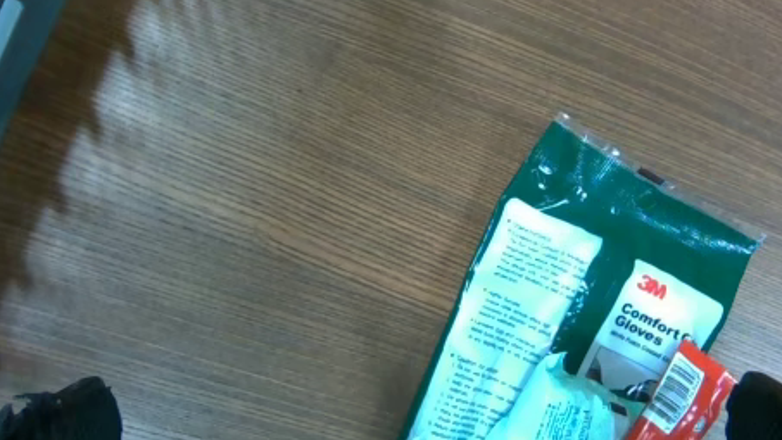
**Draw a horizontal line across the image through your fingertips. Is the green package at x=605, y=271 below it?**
no

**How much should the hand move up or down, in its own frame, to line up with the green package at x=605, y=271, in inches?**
down 2.9 inches

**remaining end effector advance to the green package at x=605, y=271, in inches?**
6.3 inches

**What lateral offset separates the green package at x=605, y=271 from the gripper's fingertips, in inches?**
right 3.2 inches

